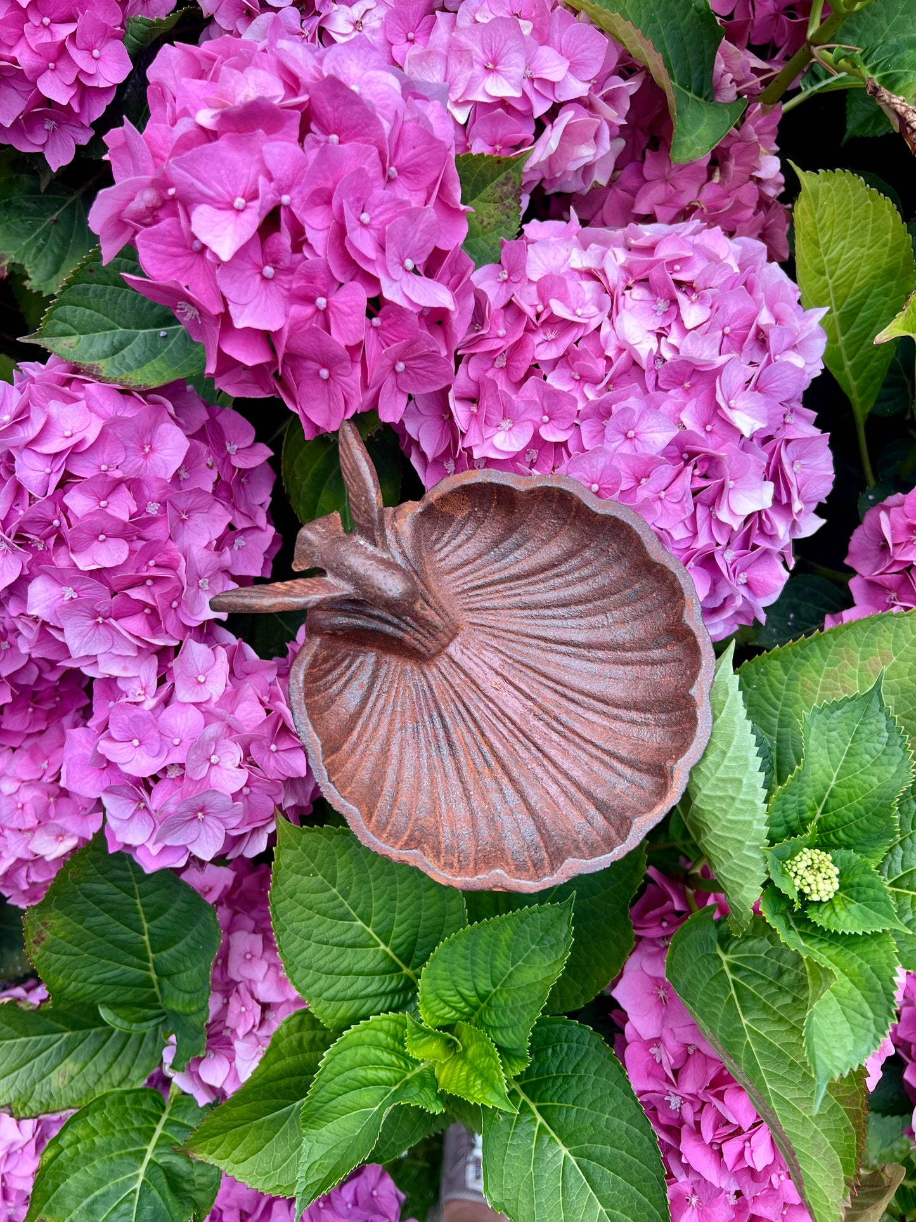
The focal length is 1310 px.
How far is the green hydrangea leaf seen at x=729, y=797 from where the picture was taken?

526 millimetres.

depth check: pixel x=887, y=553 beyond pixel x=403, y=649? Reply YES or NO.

YES.

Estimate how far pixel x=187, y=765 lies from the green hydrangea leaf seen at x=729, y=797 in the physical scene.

230 millimetres.

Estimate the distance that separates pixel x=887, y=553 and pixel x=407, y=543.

252 millimetres.

